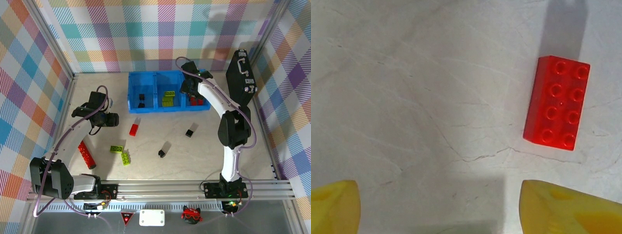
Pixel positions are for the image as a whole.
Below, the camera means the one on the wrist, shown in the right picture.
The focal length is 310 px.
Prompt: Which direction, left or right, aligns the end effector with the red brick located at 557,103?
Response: right

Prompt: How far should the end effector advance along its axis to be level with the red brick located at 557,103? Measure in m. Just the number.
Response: 0.116

